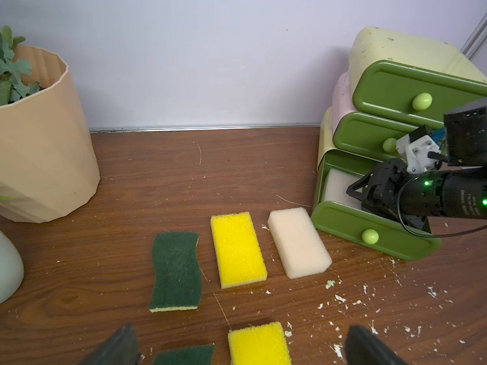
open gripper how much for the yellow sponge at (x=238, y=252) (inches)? 2.7 inches.
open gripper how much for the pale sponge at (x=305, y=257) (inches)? 3.0 inches.
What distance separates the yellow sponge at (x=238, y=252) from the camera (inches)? 13.4 inches.
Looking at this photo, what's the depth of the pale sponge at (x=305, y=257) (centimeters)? 34.4 centimeters.
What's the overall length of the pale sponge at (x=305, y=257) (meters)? 0.112 meters.
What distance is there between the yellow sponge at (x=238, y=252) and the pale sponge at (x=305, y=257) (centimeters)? 10.6 centimeters.
